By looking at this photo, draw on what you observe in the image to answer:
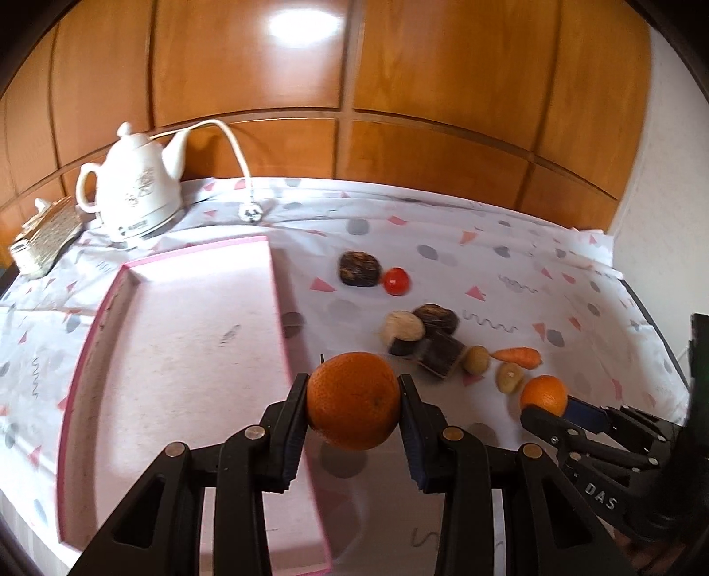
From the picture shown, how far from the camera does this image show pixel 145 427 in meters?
0.14

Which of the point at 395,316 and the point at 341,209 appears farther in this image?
the point at 341,209

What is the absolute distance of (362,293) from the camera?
0.27m

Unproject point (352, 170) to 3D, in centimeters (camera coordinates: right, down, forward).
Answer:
(0.1, -24.8, 44.3)

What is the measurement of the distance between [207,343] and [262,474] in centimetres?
16.9

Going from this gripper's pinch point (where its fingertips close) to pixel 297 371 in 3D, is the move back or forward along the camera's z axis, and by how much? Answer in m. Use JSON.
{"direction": "forward", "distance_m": 0.066}

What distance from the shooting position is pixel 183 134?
29.0 cm

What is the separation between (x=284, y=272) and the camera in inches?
10.99

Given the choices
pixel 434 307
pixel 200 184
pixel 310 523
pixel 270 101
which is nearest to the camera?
pixel 310 523

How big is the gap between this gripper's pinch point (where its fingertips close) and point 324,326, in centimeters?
10.6

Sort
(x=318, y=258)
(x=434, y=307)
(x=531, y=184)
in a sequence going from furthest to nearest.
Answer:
1. (x=531, y=184)
2. (x=318, y=258)
3. (x=434, y=307)

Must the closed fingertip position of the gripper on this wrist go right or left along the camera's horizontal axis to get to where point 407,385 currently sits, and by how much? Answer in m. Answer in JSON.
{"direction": "right", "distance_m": 0.023}

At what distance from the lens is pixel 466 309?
27.8 cm

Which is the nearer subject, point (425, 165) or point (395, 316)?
point (395, 316)

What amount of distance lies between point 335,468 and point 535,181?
61.0 cm

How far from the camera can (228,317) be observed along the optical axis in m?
0.23

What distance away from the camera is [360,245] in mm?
332

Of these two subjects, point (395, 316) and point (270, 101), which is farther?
point (270, 101)

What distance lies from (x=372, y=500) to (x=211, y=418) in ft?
0.39

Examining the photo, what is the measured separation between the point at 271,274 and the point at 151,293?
0.15 metres

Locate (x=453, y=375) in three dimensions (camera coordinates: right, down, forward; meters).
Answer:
(0.086, 0.056, 0.212)

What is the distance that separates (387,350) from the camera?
22.4 centimetres

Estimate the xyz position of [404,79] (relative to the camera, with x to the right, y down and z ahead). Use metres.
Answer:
(0.086, -0.375, 0.319)

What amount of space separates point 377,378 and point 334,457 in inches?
3.55

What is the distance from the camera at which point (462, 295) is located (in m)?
0.29

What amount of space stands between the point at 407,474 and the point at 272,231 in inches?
11.46

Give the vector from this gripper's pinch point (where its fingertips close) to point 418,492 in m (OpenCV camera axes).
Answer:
(0.043, 0.080, 0.009)
